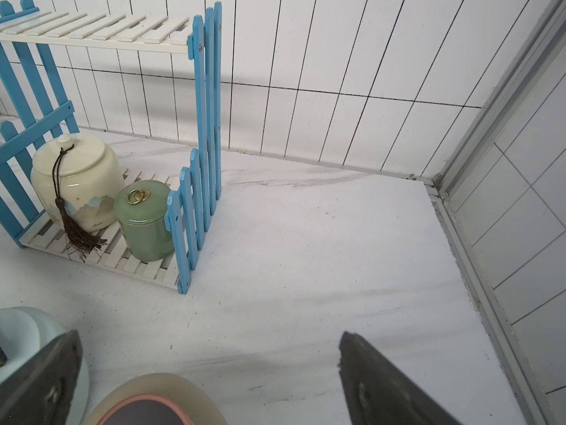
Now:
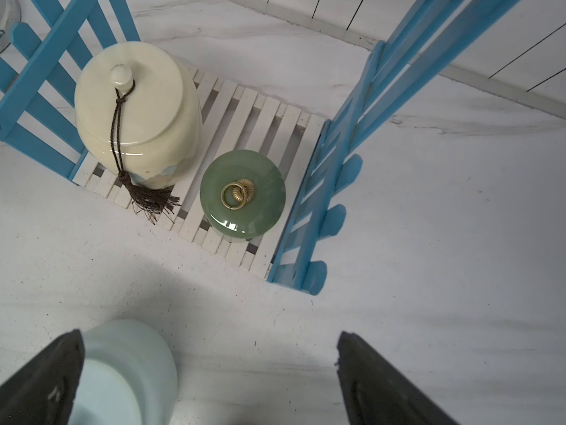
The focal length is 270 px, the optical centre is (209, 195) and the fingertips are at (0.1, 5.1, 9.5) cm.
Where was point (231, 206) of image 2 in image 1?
[134, 202]
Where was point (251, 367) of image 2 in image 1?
[167, 369]
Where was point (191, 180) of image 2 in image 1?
[116, 229]
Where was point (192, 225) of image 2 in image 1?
[116, 257]
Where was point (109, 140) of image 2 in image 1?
[51, 172]
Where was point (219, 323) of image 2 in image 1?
[137, 335]
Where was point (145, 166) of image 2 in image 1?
[76, 194]
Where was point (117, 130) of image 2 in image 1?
[58, 167]
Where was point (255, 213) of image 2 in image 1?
[150, 205]
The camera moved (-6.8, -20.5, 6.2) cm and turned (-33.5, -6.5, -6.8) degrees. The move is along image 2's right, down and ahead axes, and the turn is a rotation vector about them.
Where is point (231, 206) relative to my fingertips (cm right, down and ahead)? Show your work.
Same point in image 1: (134, 202)
Lens distortion: small
Corrected for the turn = (134, 202) rotated by (33.5, 6.5, 6.8) degrees = (166, 19)
Parallax in y = 19 - 206 = -187 px
Pixels from centre = 19 - 195 = -176 px
Depth = (focal length * move down - pixels from centre * move ahead) / parallax = (270 * (-20.5) - (-176) * 6.2) / (-187) = (-5535 - (-1091.2)) / (-187) = -4443.8 / (-187) = 23.8 cm
Right of the camera ≈ 1.9 cm
Down from the camera ≈ 0.8 cm
Offset = (right, down, depth) - fingertips = (1.9, 0.8, 23.8) - (0.1, 5.1, 9.5) = (1.8, -4.3, 14.3) cm
Would the fingertips close on that exact spot? no
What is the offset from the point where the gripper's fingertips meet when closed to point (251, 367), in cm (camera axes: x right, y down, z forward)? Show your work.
Same point in image 1: (167, 369)
Lens distortion: small
Corrected for the turn = (167, 369) rotated by (33.5, 6.5, 6.8) degrees = (194, 188)
Parallax in y = 188 - 367 = -179 px
Pixels from centre = 188 - 195 = -7 px
Depth = (focal length * move down - pixels from centre * move ahead) / parallax = (270 * (-20.5) - (-7) * 6.2) / (-179) = (-5535 - (-43.4)) / (-179) = -5491.6 / (-179) = 30.7 cm
Right of the camera ≈ 4.8 cm
Down from the camera ≈ 18.2 cm
Offset = (right, down, depth) - fingertips = (4.8, 18.2, 30.7) - (0.1, 5.1, 9.5) = (4.7, 13.1, 21.2) cm
Would the fingertips close on that exact spot? no
